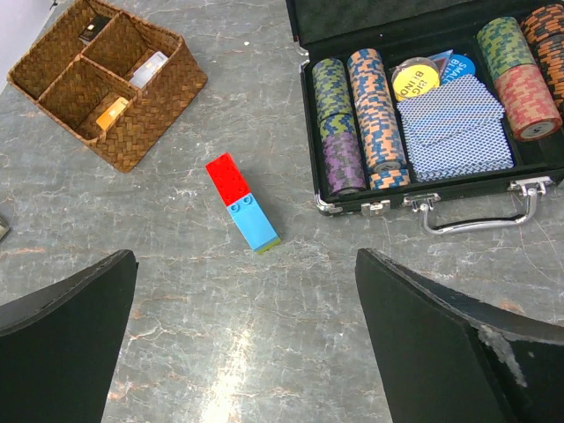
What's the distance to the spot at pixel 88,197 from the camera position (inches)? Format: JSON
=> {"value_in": 20.6}
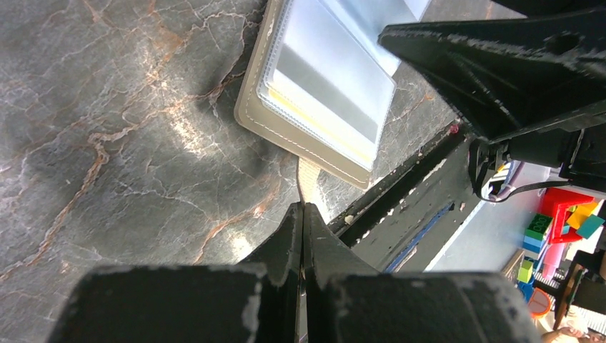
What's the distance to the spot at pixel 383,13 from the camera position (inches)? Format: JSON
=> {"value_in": 7.1}
